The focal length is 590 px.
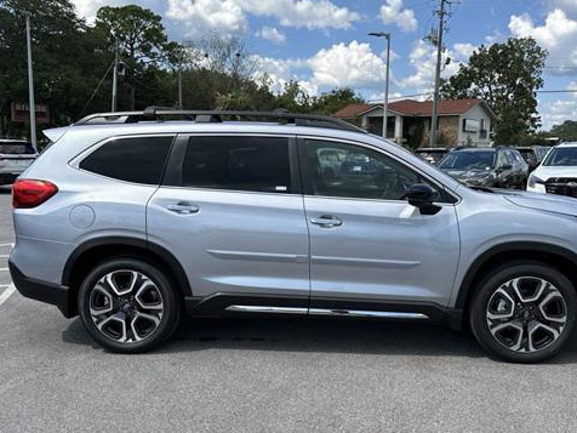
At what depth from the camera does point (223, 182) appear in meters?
4.63

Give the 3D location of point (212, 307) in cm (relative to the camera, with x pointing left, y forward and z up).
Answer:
(59, 461, -71)

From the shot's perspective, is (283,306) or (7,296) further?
(7,296)

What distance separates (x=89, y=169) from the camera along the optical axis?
15.7 ft

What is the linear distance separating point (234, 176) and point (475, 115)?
60.4 meters

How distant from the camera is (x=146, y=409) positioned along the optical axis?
3.74 metres

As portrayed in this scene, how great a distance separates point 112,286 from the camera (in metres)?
4.67

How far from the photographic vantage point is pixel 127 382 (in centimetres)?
415

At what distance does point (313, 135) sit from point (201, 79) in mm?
58964

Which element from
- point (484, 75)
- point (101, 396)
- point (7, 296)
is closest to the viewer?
point (101, 396)

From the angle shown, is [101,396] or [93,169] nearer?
[101,396]

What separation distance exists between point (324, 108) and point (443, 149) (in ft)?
178

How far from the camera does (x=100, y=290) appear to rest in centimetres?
469

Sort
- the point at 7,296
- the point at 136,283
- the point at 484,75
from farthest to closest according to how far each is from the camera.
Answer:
the point at 484,75
the point at 7,296
the point at 136,283

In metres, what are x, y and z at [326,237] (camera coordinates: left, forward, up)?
(-0.29, 4.38, -0.15)

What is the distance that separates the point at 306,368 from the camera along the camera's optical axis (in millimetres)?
4370

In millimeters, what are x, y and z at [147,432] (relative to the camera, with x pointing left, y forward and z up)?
(818, 3441, -1253)

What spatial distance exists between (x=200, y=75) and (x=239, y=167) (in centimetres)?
5931

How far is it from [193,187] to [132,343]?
1.32 meters

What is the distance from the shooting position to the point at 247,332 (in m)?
5.19

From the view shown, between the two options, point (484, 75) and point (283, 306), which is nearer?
point (283, 306)

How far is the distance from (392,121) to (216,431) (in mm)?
56987

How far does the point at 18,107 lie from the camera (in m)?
45.3
